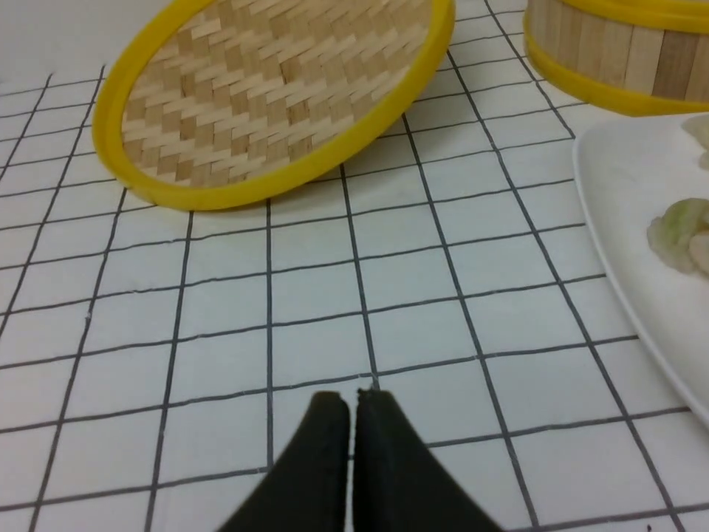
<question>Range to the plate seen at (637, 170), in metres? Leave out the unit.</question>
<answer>0.365</answer>
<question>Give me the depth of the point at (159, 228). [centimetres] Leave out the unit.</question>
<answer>39.6</answer>
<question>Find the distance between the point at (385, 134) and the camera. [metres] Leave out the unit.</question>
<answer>0.445</answer>
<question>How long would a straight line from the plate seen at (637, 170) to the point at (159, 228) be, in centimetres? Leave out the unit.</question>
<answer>27.2</answer>
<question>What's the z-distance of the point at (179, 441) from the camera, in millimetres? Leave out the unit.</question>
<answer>281</answer>
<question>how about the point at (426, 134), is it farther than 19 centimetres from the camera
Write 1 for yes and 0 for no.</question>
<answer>1</answer>
